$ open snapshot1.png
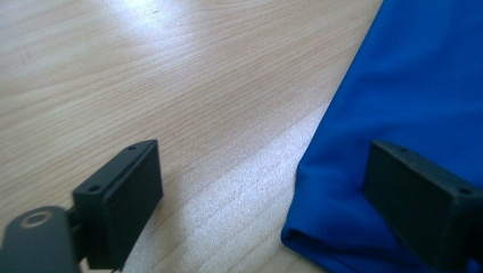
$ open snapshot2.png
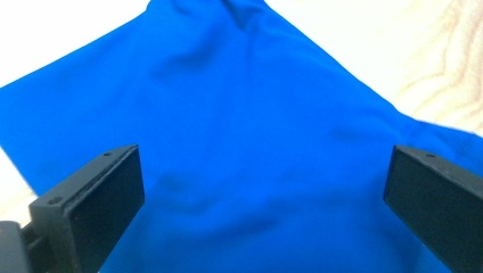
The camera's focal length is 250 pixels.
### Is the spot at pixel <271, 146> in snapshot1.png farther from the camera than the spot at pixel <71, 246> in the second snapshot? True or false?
true

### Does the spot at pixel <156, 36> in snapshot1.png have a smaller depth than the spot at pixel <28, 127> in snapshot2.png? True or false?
false

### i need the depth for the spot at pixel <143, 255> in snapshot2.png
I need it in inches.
3.6 in

